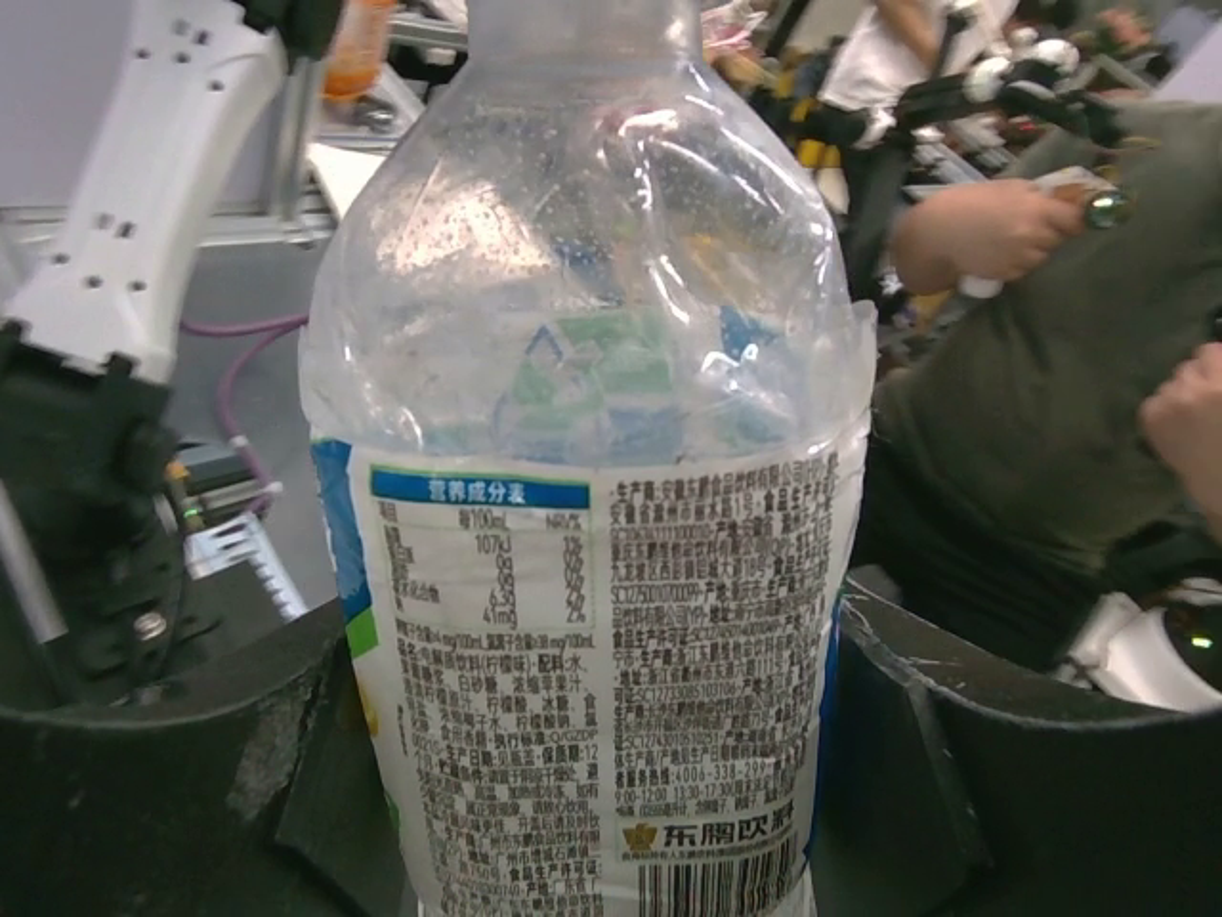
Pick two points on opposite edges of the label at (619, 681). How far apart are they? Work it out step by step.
Real span ≈ 5.6 cm
Edges: (359, 679), (823, 684)
Apparent span = √((823 - 359)² + (684 - 679)²) = 464 px
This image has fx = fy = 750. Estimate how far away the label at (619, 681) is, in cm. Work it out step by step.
Depth = focal length × real span / apparent span = 750 × 5.6 / 464 = 9.1 cm
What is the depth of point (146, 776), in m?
0.053
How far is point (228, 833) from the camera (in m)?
0.065
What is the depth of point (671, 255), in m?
0.082
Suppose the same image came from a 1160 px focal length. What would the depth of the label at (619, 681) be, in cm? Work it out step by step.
Depth = focal length × real span / apparent span = 1160 × 5.6 / 464 = 14.0 cm
